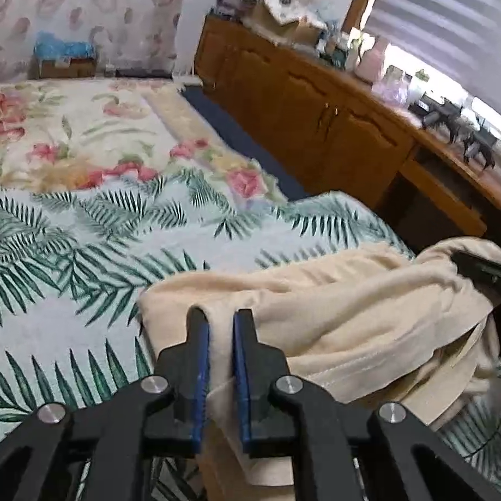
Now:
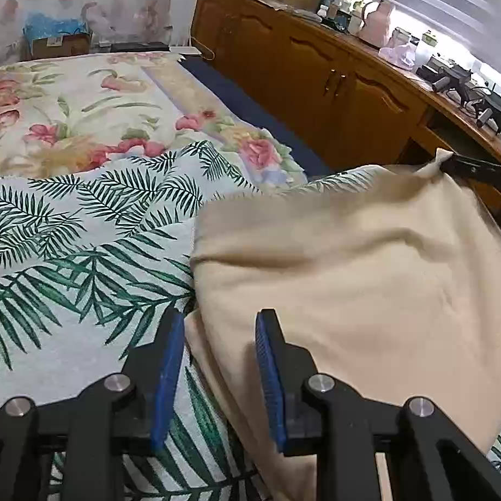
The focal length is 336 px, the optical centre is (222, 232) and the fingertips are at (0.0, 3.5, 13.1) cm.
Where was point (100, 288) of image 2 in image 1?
[77, 273]
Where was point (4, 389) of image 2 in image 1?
out of view
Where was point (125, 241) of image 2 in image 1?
[103, 243]
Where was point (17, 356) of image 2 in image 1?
[7, 317]
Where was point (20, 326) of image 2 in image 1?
[12, 296]
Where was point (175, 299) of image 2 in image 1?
[134, 287]
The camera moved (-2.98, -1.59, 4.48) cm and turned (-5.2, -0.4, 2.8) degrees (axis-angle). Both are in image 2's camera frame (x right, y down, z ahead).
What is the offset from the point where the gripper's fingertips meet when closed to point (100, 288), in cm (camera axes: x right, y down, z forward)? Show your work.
In image 1: (77, 273)
Lens distortion: noticeable, but triangulation still works here
With the camera's turn undone = (77, 273) rotated by (5.2, 0.4, -2.8) degrees = (82, 249)
Shift in y = 249 - 288 = -39 px
Pixels from centre = 249 - 232 = 17 px
Depth = (focal length * move down - pixels from centre * move ahead) / shift = (336 * (-1.59) - 17 * 4.48) / (-39) = (-534.24 - 76.16) / (-39) = -610.4 / (-39) = 15.7 cm
Right of the camera ≈ -6.0 cm
Down from the camera ≈ 2.7 cm
From the fingertips = (right, down, depth) - fingertips = (-6.0, 2.7, 15.7) - (0.0, 3.5, 13.1) = (-6.0, -0.8, 2.6) cm
Would closing now pinch that exact spot? no
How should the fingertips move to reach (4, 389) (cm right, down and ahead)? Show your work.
In image 1: out of view, so can't triangulate
Estimated depth ≈ 11.5 cm
Right of the camera ≈ -9.8 cm
Down from the camera ≈ 7.0 cm
From the fingertips = (right, down, depth) - fingertips = (-9.8, 7.0, 11.5) - (0.0, 3.5, 13.1) = (-9.8, 3.5, -1.6) cm
Would closing now pinch that exact spot? no
